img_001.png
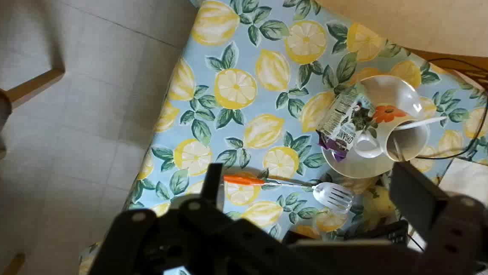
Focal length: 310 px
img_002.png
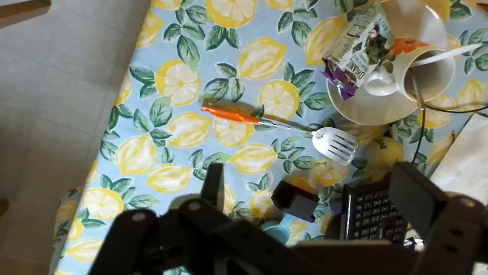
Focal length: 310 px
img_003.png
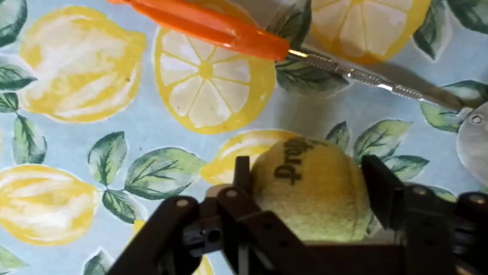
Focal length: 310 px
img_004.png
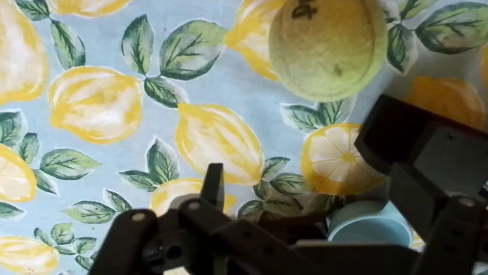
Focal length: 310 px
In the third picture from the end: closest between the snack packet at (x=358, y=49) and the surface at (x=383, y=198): the snack packet at (x=358, y=49)
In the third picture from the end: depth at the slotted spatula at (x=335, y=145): 60.5 cm
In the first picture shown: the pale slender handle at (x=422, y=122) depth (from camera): 52.5 cm
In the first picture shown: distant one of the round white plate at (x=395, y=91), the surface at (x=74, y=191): the surface at (x=74, y=191)
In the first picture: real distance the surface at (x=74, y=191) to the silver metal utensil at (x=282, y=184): 117.5 cm
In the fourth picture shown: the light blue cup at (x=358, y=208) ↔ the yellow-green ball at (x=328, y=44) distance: 17.1 cm
